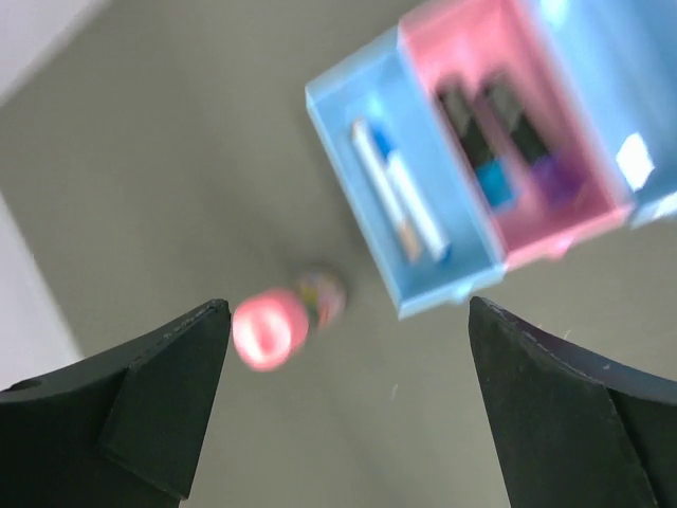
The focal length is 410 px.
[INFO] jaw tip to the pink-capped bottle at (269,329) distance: 117 mm
